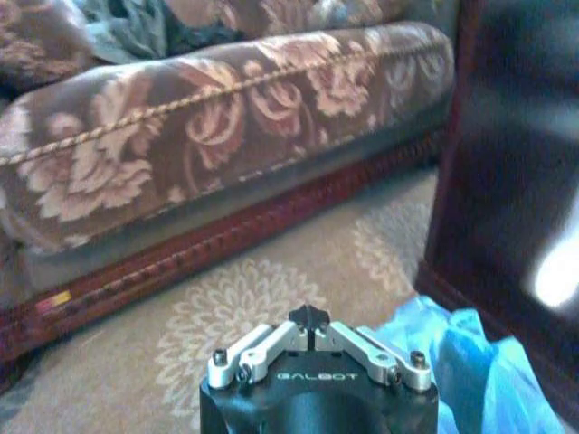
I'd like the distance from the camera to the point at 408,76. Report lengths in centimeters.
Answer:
94 centimeters from the camera.
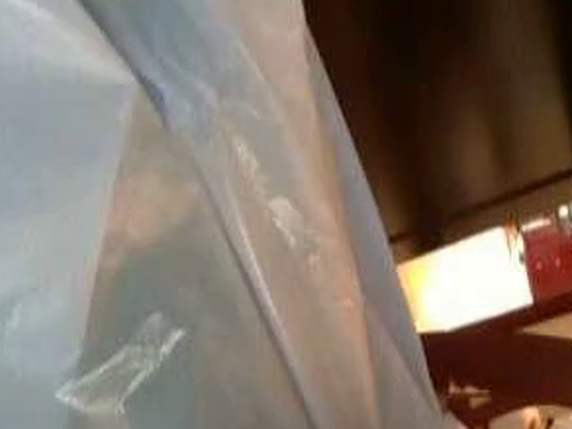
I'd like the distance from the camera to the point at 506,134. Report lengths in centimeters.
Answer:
109 centimeters from the camera.
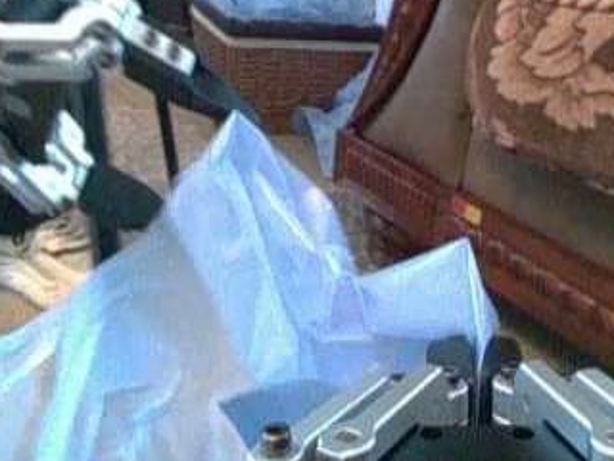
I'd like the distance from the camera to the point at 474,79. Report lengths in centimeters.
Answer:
78 centimeters from the camera.
